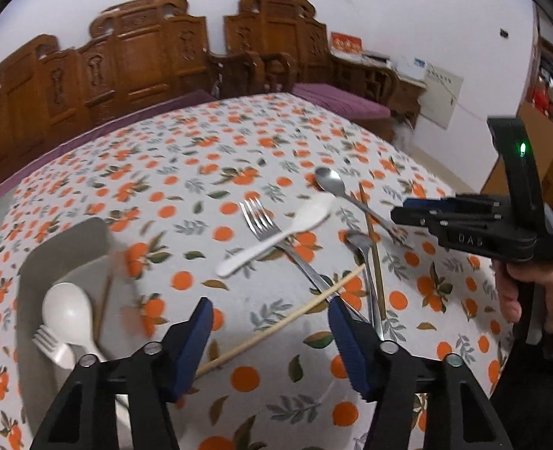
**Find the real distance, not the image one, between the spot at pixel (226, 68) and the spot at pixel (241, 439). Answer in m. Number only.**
1.104

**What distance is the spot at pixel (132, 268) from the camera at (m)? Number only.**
0.207

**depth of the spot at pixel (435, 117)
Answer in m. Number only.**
1.307

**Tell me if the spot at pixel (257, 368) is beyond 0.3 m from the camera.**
no

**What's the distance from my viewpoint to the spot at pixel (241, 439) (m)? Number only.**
0.113

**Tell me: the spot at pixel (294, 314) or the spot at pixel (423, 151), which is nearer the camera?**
spot at pixel (294, 314)

